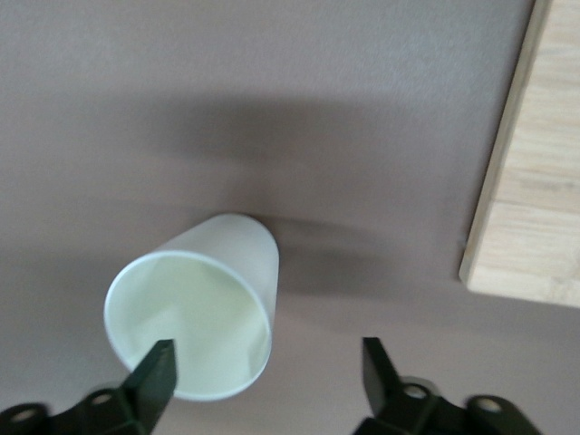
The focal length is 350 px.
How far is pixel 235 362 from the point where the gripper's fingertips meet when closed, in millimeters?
27

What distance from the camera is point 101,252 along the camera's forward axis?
0.777ft

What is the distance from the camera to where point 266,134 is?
0.198 m

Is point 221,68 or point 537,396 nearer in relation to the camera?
point 221,68

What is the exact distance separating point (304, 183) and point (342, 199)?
0.024 meters

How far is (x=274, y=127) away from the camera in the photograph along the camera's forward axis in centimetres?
19.6

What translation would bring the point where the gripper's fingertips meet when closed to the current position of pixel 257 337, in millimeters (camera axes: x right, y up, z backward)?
(-7, -2, -18)

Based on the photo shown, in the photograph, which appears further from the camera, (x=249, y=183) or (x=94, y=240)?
(x=94, y=240)

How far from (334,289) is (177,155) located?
128mm

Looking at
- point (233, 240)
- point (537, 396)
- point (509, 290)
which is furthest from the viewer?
point (537, 396)

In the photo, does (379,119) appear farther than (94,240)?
No

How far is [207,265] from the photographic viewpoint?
227mm

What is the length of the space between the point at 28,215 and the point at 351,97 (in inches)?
8.78

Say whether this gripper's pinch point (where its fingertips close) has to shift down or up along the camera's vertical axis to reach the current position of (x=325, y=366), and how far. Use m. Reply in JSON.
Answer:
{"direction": "down", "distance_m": 0.044}

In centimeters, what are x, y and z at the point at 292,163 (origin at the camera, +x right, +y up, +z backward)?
(0.0, 3.2, -20.2)

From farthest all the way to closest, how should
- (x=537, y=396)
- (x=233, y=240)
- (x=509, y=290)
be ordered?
(x=537, y=396)
(x=509, y=290)
(x=233, y=240)

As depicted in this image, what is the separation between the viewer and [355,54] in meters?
0.179

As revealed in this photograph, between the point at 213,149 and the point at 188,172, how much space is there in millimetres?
22

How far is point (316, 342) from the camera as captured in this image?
240 mm

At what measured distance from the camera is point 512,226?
0.185m

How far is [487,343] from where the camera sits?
225mm

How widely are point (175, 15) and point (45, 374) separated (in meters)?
0.288

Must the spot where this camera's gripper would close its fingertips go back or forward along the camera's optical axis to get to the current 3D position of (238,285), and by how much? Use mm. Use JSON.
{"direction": "forward", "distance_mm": 67}

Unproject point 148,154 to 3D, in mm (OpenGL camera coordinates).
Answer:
(-87, 39, -210)

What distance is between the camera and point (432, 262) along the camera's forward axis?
0.694 ft

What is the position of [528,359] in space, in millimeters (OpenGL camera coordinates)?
(153, -91, -225)

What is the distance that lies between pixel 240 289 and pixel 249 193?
0.212 ft
